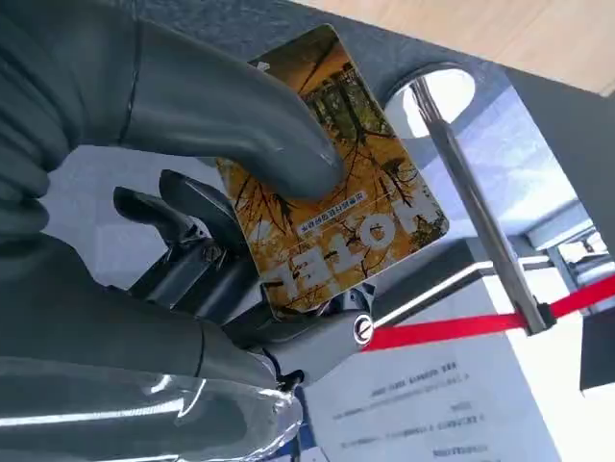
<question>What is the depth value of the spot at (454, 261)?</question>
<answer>Maybe 3065 mm.</answer>
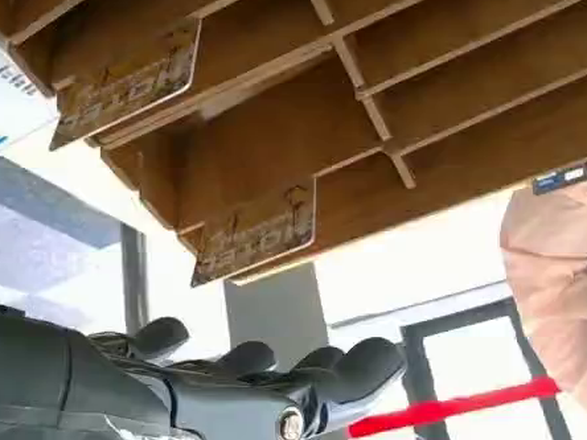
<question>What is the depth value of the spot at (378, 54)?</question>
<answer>Maybe 208 mm.</answer>
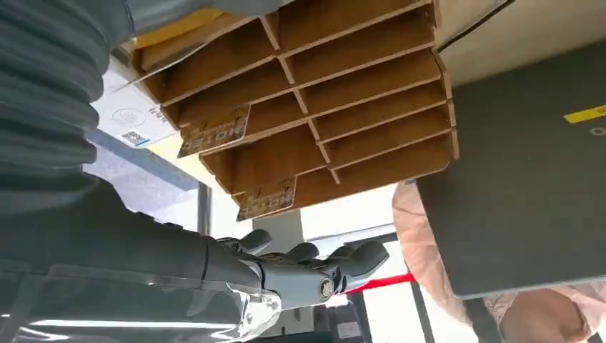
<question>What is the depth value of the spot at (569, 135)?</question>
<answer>Maybe 272 mm.</answer>
